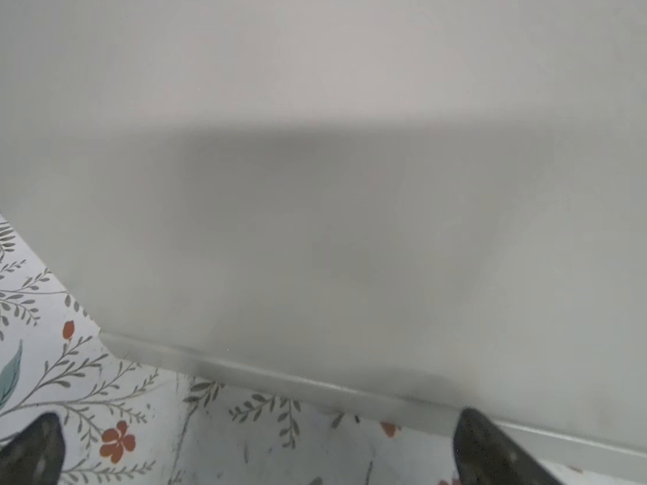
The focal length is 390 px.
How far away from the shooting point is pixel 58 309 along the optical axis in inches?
7.61

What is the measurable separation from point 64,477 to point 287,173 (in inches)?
6.10

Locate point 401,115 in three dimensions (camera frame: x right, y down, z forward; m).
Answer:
(0.012, -0.019, 0.063)

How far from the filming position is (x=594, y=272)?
0.270 feet

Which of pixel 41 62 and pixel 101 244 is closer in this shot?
pixel 41 62

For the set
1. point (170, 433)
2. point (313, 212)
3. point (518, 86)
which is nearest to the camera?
point (518, 86)

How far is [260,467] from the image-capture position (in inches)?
5.92

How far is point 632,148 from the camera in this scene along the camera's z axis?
6.2 centimetres

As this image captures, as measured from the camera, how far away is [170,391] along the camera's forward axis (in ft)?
0.549

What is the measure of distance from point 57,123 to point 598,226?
0.103 meters

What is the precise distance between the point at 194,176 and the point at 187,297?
54mm

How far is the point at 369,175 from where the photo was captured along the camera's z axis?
7.3cm

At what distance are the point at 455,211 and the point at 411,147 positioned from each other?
0.052 feet

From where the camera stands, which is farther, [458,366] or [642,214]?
[458,366]

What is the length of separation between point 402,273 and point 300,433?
0.093m

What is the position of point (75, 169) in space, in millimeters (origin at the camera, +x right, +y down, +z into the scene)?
(-60, -16, 85)

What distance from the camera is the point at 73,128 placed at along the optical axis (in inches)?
2.97

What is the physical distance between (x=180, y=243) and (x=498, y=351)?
85 mm

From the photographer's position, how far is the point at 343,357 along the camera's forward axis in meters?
0.131

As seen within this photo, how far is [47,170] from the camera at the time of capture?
87mm

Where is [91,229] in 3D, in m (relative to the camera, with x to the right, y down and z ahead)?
(-0.066, -0.003, 0.103)

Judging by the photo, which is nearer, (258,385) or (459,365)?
(459,365)

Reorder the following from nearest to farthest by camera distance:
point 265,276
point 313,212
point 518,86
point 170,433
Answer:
1. point 518,86
2. point 313,212
3. point 265,276
4. point 170,433
